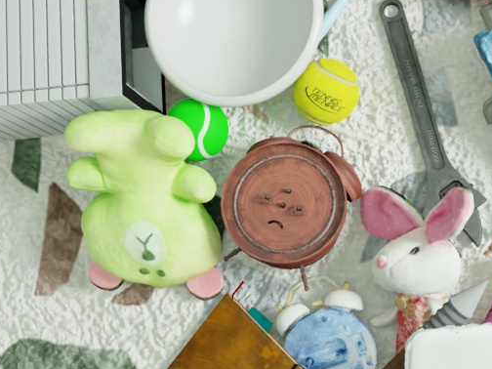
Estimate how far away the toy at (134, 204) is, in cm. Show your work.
Endpoints: (143, 110), (143, 284)
True size ≈ 16.8 cm
Apparent size = 284 − 110 = 174 px
Focal length ≈ 900 px
Distance from the camera = focal length × true size / apparent size = 900 × 16.8 / 174 = 86.9 cm
